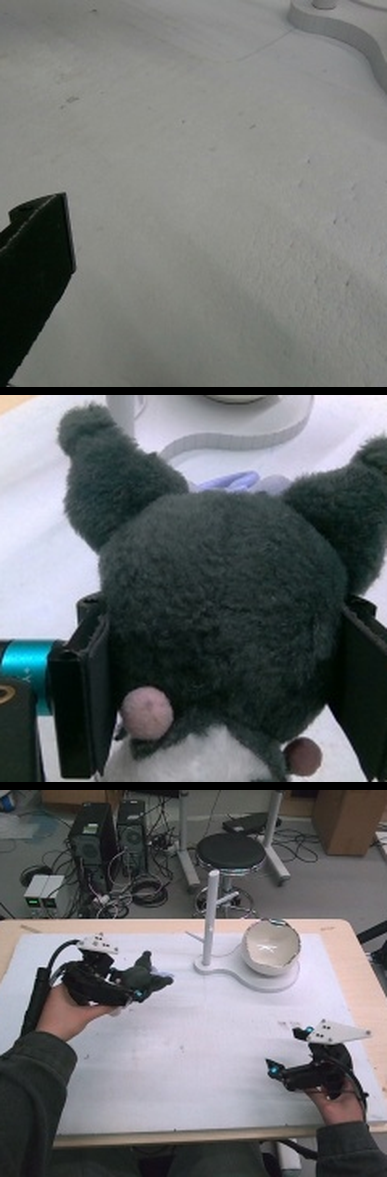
Of the surface at (252,682) and the surface at (187,439), nearest the camera position is the surface at (252,682).
The distance between the camera and the dark grey plush toy at (225,620) comes out to 7.1 centimeters.
Along the camera's viewing axis, the surface at (242,673) is 7.0 centimeters out.
Measured point to point, the dark grey plush toy at (225,620) and the surface at (302,679) are 1.9 centimeters apart.
The depth of the surface at (201,569) is 7.4 centimeters.
The surface at (216,645) has a depth from the camera of 7.0 centimeters.
The range from the camera to the surface at (302,679) is 7.6 centimeters.
